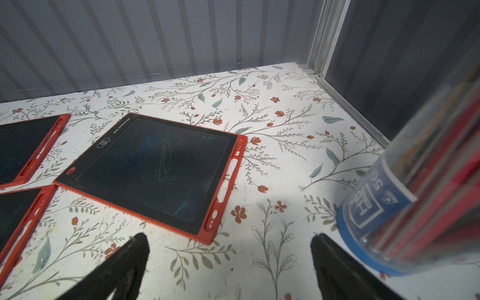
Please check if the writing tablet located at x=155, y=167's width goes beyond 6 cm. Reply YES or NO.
YES
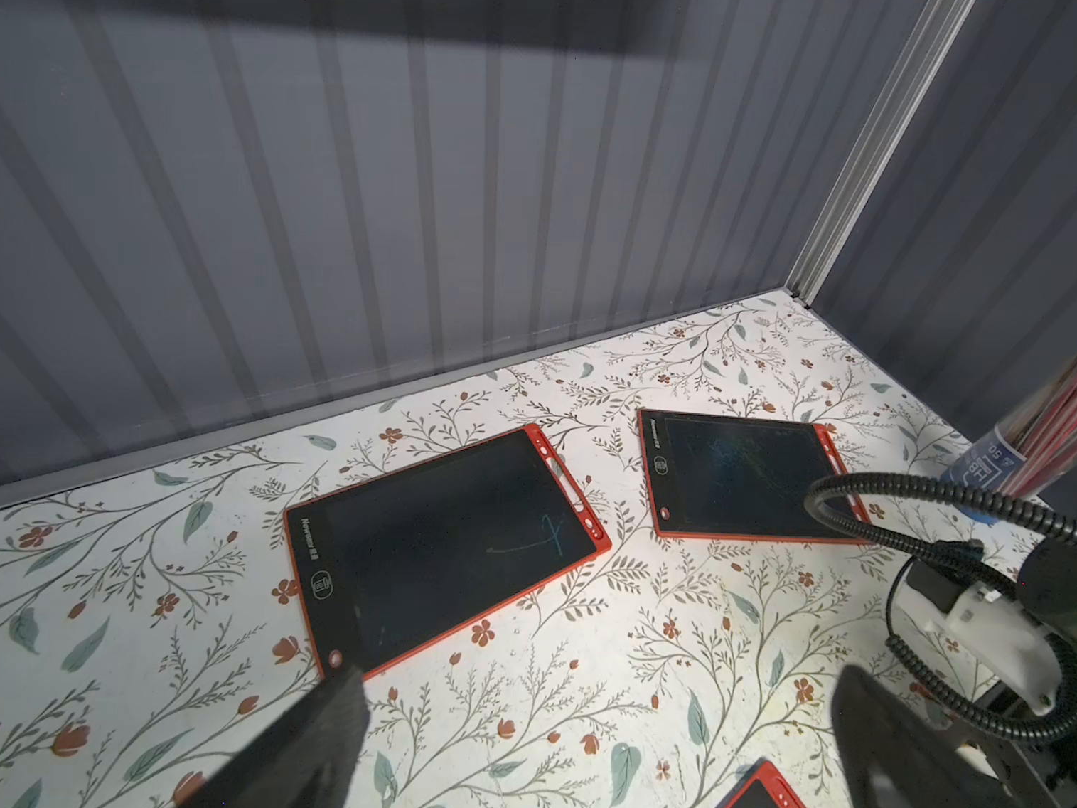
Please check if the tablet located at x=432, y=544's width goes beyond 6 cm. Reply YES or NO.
YES
